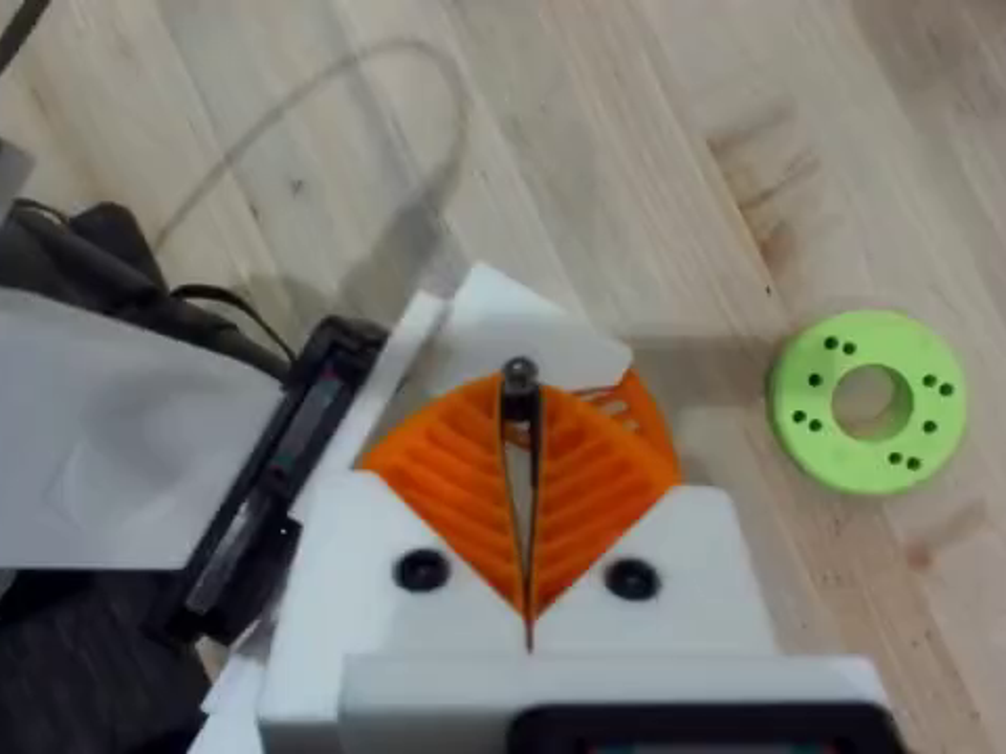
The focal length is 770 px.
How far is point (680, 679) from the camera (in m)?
0.099
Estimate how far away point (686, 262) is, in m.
0.388
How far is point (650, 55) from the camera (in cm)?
38.8
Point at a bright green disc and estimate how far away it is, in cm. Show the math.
Location: (875, 463)
Edge pixels: (770, 402), (965, 402)
Size in pixels = 965 - 770 = 195 px
Real size ≈ 9.0 cm
Distance from the camera = focal length × real size / size in pixels = 770 × 9.0 / 195 = 35.5 cm
